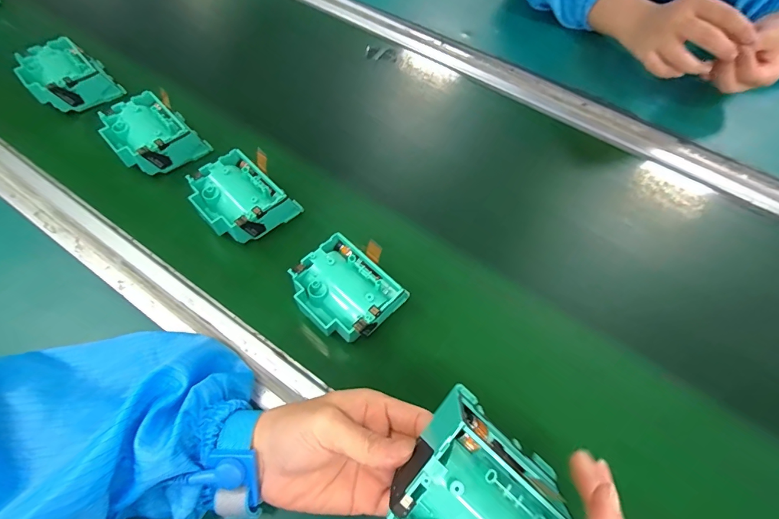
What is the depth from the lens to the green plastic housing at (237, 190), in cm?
36.4
